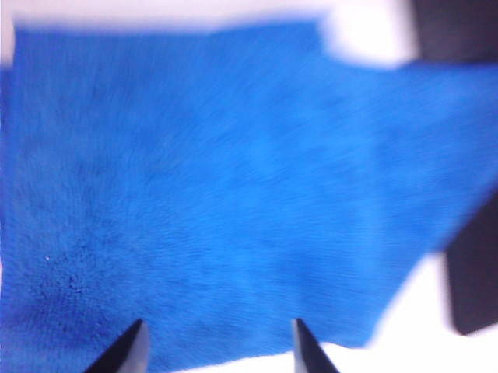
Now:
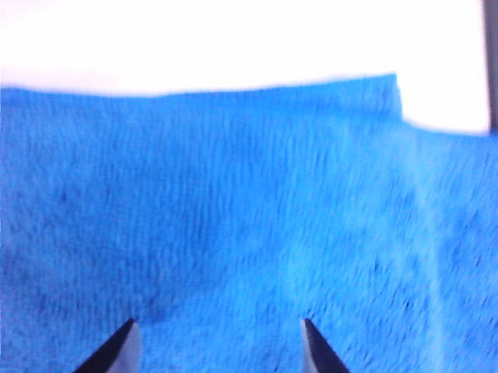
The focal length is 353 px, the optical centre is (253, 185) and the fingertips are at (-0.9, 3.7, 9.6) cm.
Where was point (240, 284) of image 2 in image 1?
[218, 156]
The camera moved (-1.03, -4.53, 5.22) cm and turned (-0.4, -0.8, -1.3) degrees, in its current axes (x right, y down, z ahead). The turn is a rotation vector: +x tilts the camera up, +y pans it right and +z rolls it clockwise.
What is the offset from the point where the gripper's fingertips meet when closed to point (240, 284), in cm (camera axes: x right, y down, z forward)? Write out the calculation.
Same point in image 1: (218, 156)
Lens distortion: small
With the camera's turn undone = (218, 156) rotated by (0.4, 0.8, 1.3) degrees = (224, 153)
Shift in y = 153 - 284 = -131 px
Pixels from centre = 153 - 185 = -32 px
Depth = (focal length × move down - pixels from centre × move ahead) / shift = (353 × (-4.53) - (-32) × 5.22) / (-131) = (-1599.09 - (-167.04)) / (-131) = -1432.05 / (-131) = 10.9 cm
Right of the camera = (x - centre x) × depth / focal length = (240 - 253) × 10.9 / 353 = -0.4 cm
Down from the camera = (y - centre y) × depth / focal length = (284 - 185) × 10.9 / 353 = 3.1 cm
Offset = (right, down, depth) - fingertips = (-0.4, 3.1, 10.9) - (-0.9, 3.7, 9.6) = (0.5, -0.6, 1.3) cm
Would closing now pinch that exact spot? maybe
